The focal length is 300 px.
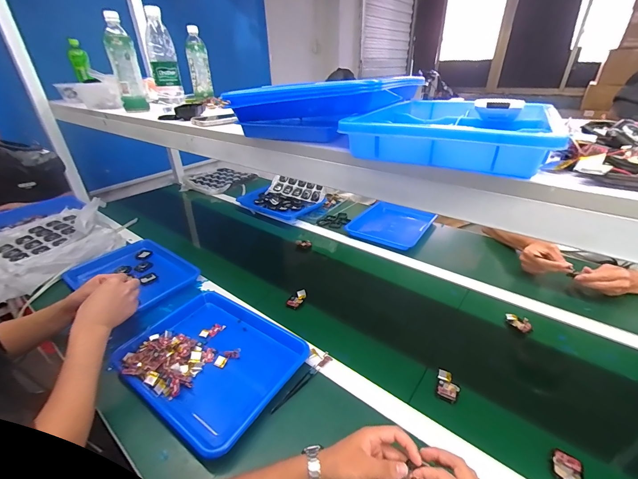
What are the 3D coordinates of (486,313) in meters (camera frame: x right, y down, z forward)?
(0.388, 0.172, 0.701)

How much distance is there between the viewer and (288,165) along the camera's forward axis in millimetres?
462

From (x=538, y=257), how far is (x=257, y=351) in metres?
0.72

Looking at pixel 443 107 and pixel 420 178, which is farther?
pixel 443 107

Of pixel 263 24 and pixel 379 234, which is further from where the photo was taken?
pixel 263 24

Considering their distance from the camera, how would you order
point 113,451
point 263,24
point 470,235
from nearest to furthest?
point 113,451, point 470,235, point 263,24

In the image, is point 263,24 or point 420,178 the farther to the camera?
point 263,24

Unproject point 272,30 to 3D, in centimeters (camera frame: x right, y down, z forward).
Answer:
(-33.9, -151.0, 218.4)

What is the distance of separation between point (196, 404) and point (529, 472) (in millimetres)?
527

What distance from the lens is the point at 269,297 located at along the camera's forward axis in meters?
0.78

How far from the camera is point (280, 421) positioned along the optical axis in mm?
514

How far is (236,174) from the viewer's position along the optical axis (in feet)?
5.26

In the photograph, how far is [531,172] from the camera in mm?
287

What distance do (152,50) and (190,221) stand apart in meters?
1.00

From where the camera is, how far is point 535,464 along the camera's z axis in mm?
443

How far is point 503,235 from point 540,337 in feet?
1.24

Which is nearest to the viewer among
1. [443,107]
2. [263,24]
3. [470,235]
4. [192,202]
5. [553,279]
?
[443,107]

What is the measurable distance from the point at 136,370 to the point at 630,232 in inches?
28.05

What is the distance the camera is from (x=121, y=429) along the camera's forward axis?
0.53 metres

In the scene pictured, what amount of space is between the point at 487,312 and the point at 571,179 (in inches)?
19.63

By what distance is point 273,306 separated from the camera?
753 millimetres

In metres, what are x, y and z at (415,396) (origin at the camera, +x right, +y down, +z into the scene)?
(0.172, 0.279, 0.538)

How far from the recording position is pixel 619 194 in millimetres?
259
